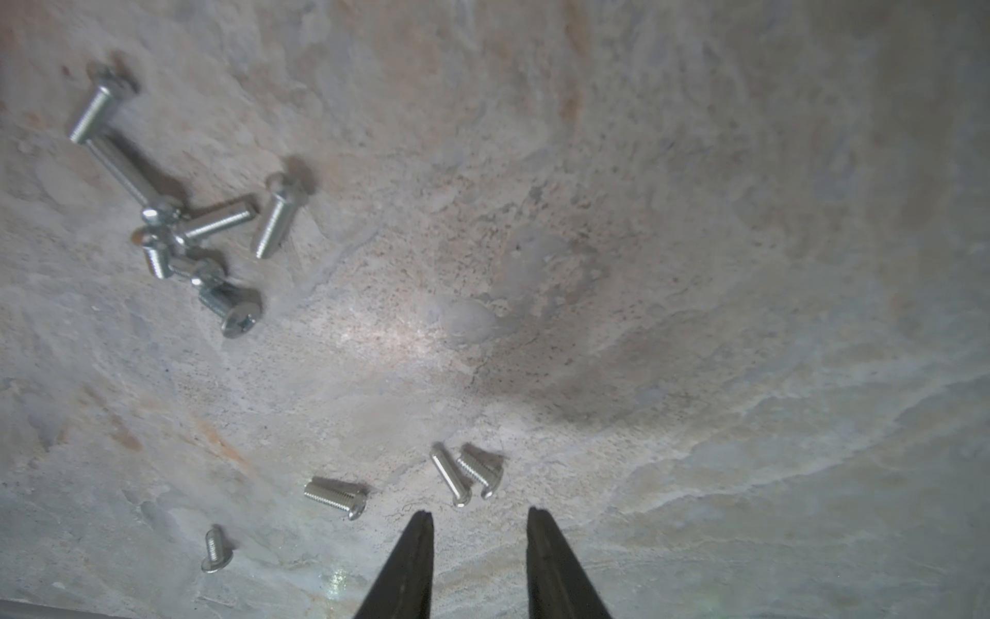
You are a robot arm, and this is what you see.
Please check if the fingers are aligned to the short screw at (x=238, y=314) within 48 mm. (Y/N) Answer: N.
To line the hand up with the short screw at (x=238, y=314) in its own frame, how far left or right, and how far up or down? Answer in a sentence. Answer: Move 72 mm left and 45 mm up.
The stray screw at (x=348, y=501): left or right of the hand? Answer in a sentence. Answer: It's left for the stray screw at (x=348, y=501).
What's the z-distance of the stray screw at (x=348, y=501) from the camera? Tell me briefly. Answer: Roughly 135 mm.
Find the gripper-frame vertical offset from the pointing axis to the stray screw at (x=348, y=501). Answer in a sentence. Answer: You'd move 29 mm down.
